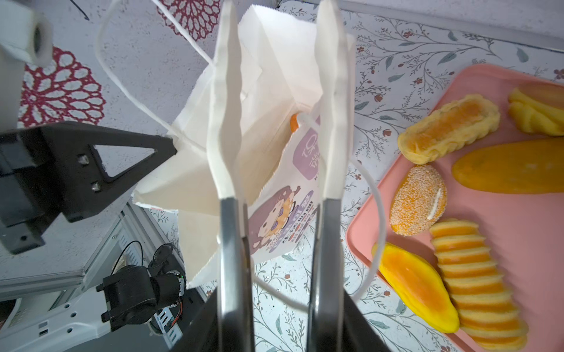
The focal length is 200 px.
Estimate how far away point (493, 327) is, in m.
0.235
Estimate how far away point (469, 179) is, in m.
0.279
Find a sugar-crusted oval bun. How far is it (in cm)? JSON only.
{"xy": [418, 207], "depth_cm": 28.3}
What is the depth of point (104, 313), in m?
0.304
